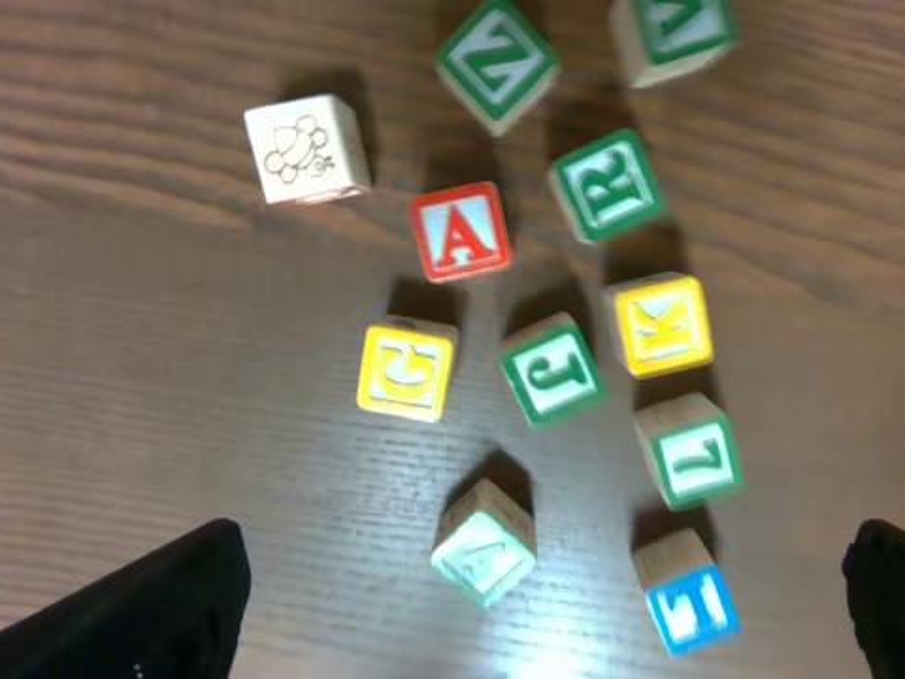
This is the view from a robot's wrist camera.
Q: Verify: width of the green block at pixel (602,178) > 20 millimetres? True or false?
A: True
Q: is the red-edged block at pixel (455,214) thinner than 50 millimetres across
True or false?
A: True
